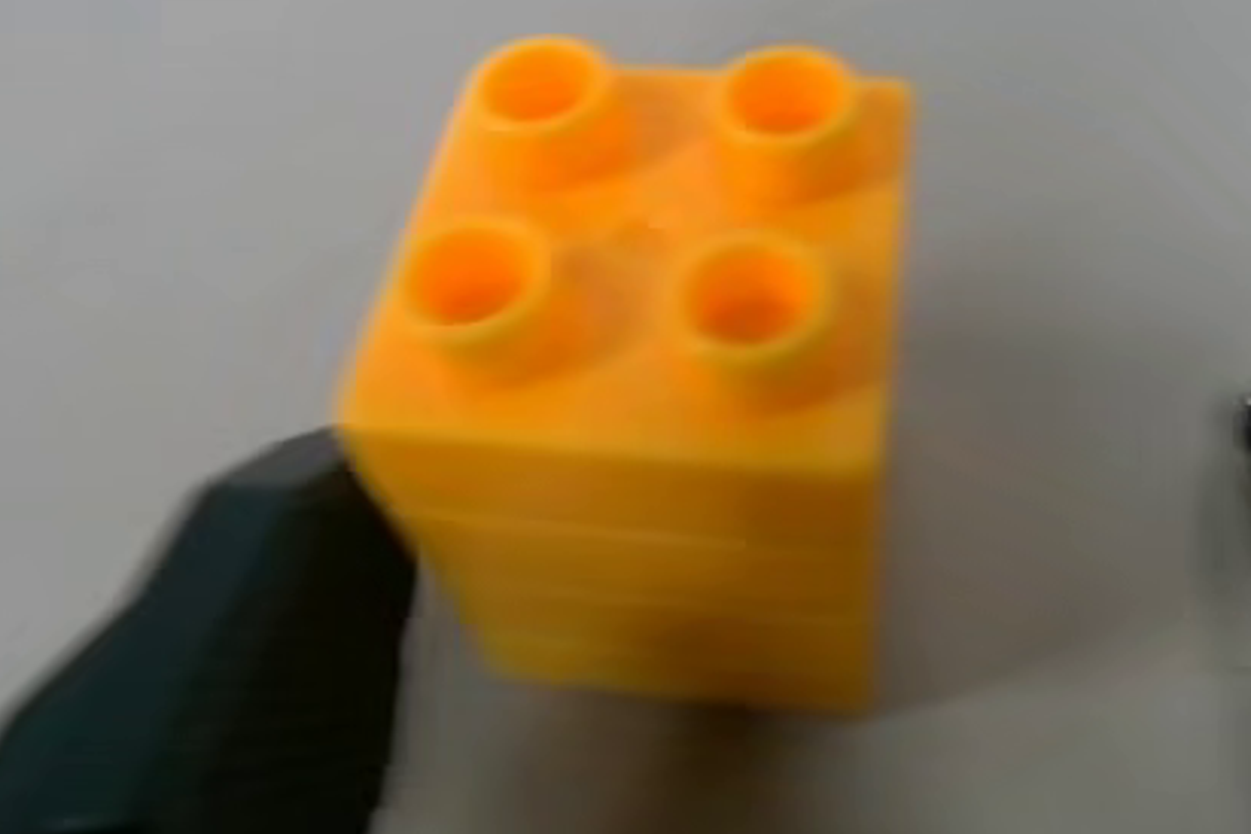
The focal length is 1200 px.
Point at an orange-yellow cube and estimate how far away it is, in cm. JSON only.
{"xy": [637, 378], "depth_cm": 6.9}
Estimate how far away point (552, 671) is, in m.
0.09
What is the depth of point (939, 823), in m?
0.09
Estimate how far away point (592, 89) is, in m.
0.08
